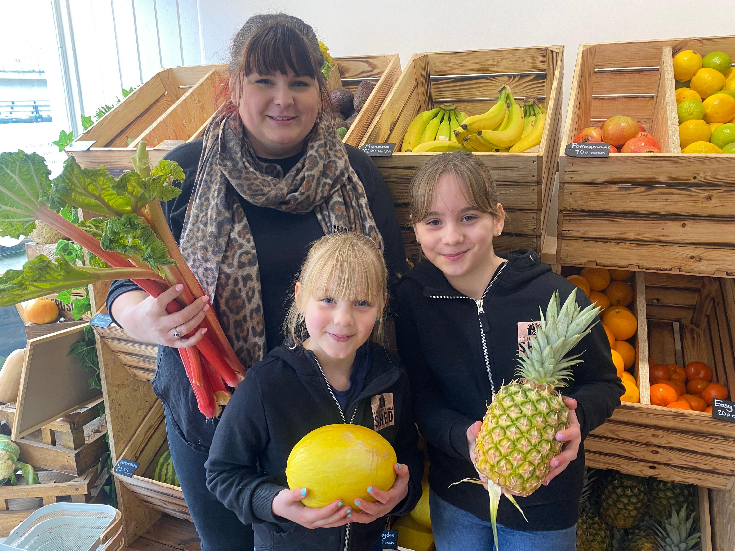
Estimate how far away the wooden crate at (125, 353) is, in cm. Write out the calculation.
Endpoints: (94, 328), (156, 359)
True span ≈ 33.4 cm
Span in the image = √((156 - 94)² + (359 - 328)²) = 69 px
Focal length ≈ 490 px
Distance from the camera = focal length × true span / span in the image = 490 × 33.4 / 69 = 237.2 cm
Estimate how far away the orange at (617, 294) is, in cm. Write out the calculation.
Endpoints: (604, 293), (633, 293)
True span ≈ 13.1 cm
Span in the image = 633 - 604 = 29 px
Distance from the camera = focal length × true span / span in the image = 490 × 13.1 / 29 = 221.3 cm
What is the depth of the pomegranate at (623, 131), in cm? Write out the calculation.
Endpoints: (602, 130), (640, 130)
True span ≈ 14.6 cm
Span in the image = 640 - 602 = 38 px
Distance from the camera = focal length × true span / span in the image = 490 × 14.6 / 38 = 188.3 cm
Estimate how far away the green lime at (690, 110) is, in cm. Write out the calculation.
Endpoints: (677, 111), (704, 111)
True span ≈ 10.9 cm
Span in the image = 704 - 677 = 27 px
Distance from the camera = focal length × true span / span in the image = 490 × 10.9 / 27 = 197.8 cm
